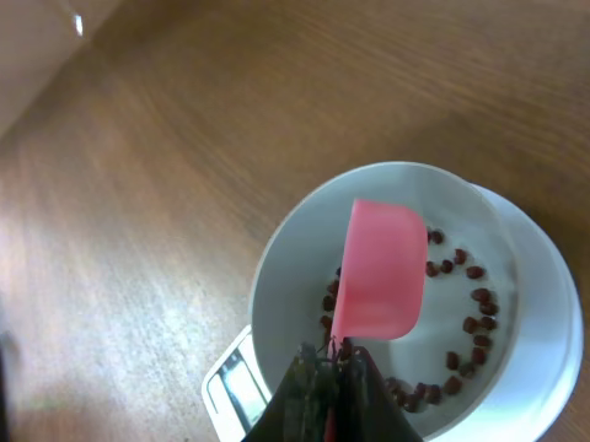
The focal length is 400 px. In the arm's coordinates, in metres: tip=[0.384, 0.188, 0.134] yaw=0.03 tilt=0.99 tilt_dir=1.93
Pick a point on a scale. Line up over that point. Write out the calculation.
Scale: at (520, 409)
Going straight down, the gripper lands at: (440, 396)
Gap right in the image ≈ 0.032 m
Gap up in the image ≈ -0.006 m
Image right, in the arm's axes = (cos(yaw), sin(yaw)) = (cos(0.03), sin(0.03)) = (1.000, 0.030)
Image up, in the arm's axes = (-sin(yaw), cos(yaw)) = (-0.030, 1.000)
Move = gap right × image right + gap up × image up = 0.032 × (1.000, 0.030) + (-0.006) × (-0.030, 1.000) = (0.032, -0.005) m
New position = tip + move = (0.384, 0.188) + (0.032, -0.005) = (0.416, 0.183) m
Distance to move = √(0.032² + (-0.005)²) = 0.032 m
Already lined up (within 0.02 m)? 0.032 ≥ 0.02, so no
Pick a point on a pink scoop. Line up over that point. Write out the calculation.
Pink scoop: at (384, 263)
Going straight down, the gripper lands at: (440, 396)
Gap right in the image ≈ 0.012 m, ignoring height (the point only appears left of the landing spot because of the viewpoint)
Gap up in the image ≈ 0.026 m
Image right, in the arm's axes = (cos(yaw), sin(yaw)) = (cos(0.03), sin(0.03)) = (1.000, 0.030)
Image up, in the arm's axes = (-sin(yaw), cos(yaw)) = (-0.030, 1.000)
Move = gap right × image right + gap up × image up = 0.012 × (1.000, 0.030) + 0.026 × (-0.030, 1.000) = (0.011, 0.026) m
New position = tip + move = (0.384, 0.188) + (0.011, 0.026) = (0.395, 0.214) m
Distance to move = √(0.011² + 0.026²) = 0.028 m
Already lined up (within 0.02 m)? 0.028 ≥ 0.02, so no
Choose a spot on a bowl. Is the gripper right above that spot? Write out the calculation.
Bowl: at (301, 257)
Going straight down, the gripper lands at: (440, 396)
Gap right in the image ≈ -0.059 m
Gap up in the image ≈ 0.067 m
Image right, in the arm's axes = (cos(yaw), sin(yaw)) = (cos(0.03), sin(0.03)) = (1.000, 0.030)
Image up, in the arm's axes = (-sin(yaw), cos(yaw)) = (-0.030, 1.000)
Move = gap right × image right + gap up × image up = -0.059 × (1.000, 0.030) + 0.067 × (-0.030, 1.000) = (-0.061, 0.065) m
New position = tip + move = (0.384, 0.188) + (-0.061, 0.065) = (0.323, 0.253) m
Distance to move = √((-0.061)² + 0.065²) = 0.089 m
Lined up (within 0.02 m)? 0.089 ≥ 0.02, so no
